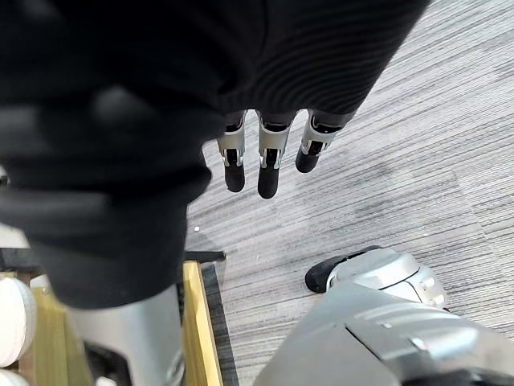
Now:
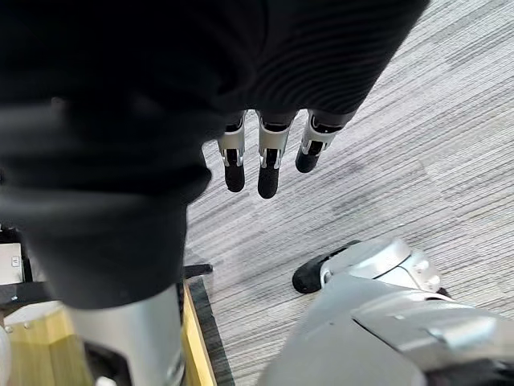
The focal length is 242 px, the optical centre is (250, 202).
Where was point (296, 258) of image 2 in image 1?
[312, 256]
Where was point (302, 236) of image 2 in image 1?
[320, 235]
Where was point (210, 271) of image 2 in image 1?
[223, 259]
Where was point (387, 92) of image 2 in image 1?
[427, 96]
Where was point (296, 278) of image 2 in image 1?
[310, 276]
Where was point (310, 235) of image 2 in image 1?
[328, 235]
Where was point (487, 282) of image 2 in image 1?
[508, 304]
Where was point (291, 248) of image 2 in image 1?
[307, 245]
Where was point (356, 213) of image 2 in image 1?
[380, 218]
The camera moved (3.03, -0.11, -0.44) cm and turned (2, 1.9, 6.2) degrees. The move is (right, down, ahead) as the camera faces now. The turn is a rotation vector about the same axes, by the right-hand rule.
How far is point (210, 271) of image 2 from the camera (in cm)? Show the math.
Same point in image 1: (223, 259)
Lens distortion: small
Without the rotation = (223, 259) rotated by (-2, -1.9, -6.2) degrees = (221, 271)
Parallax in x = 221 − 210 = 11 px
Pixels from centre = 221 − 250 = -29 px
Depth = (focal length × move right − pixels from centre × move ahead) ÷ parallax = (242 × 3.03 − (-29) × (-0.44)) ÷ 11 = (733.26 − 12.76) ÷ 11 = 720.5 ÷ 11 = 65.5 cm
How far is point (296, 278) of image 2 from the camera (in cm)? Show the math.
Same point in image 1: (310, 276)
Lens distortion: small
Without the rotation = (310, 276) rotated by (-2, -1.9, -6.2) degrees = (310, 278)
Parallax in x = 310 − 296 = 14 px
Pixels from centre = 310 − 250 = 60 px
Depth = (focal length × move right − pixels from centre × move ahead) ÷ parallax = (242 × 3.03 − 60 × (-0.44)) ÷ 14 = (733.26 − (-26.4)) ÷ 14 = 759.66 ÷ 14 = 54.3 cm
